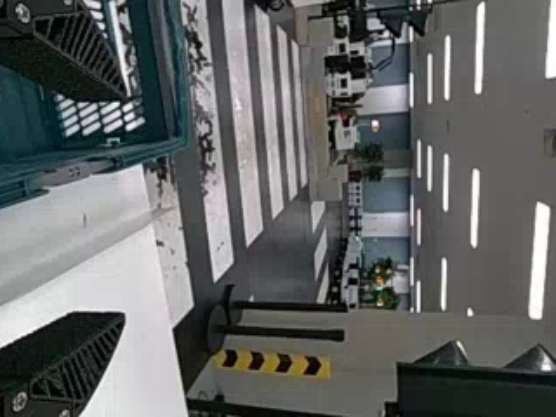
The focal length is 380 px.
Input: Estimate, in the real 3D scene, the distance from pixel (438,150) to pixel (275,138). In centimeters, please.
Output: 588.2 cm or so.
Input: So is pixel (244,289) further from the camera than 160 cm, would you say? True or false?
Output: true
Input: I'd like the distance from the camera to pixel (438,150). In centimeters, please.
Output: Somewhere near 889.8 cm.
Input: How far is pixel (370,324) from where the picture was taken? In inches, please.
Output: Roughly 113.7 in.
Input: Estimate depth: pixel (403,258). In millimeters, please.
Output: Roughly 12992 mm from the viewpoint.
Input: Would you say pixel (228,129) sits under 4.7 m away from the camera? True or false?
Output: true
